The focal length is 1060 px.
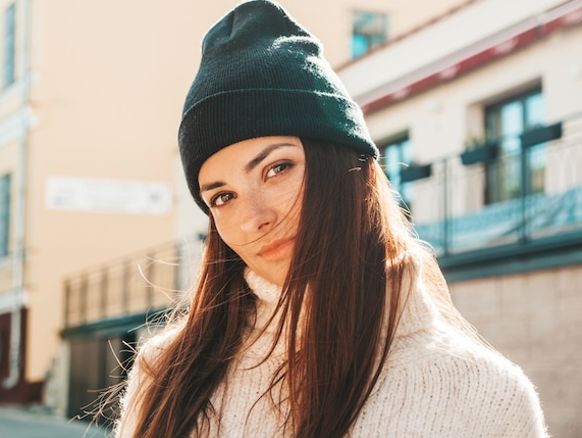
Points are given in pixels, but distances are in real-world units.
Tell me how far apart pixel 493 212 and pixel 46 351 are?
11.9 m

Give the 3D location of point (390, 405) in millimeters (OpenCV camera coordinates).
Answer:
(183, 343, 1944)

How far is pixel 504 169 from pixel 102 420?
843 centimetres

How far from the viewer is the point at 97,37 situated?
68.1 feet

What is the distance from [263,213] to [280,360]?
12.7 inches

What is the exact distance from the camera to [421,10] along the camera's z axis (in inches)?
865

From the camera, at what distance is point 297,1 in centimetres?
2175

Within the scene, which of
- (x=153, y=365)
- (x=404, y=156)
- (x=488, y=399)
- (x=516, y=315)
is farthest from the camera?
(x=404, y=156)

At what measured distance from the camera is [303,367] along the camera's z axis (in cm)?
200

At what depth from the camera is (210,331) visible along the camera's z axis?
2.32m

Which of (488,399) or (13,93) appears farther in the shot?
(13,93)

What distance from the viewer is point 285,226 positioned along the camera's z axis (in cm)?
205

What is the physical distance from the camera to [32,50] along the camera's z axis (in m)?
20.6

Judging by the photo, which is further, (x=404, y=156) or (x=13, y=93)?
(x=13, y=93)

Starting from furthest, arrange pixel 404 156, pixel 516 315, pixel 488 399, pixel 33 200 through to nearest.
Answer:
pixel 33 200 > pixel 404 156 > pixel 516 315 > pixel 488 399

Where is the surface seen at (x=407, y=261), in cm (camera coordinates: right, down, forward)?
(23, 8, 206)

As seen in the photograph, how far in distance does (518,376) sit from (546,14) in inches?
405

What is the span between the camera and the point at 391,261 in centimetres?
206

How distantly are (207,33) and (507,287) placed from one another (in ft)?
25.0

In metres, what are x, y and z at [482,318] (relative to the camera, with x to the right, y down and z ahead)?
(1.76, 0.91, 9.74)

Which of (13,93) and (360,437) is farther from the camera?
(13,93)

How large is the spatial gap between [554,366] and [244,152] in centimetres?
713

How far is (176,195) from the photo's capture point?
21102 millimetres
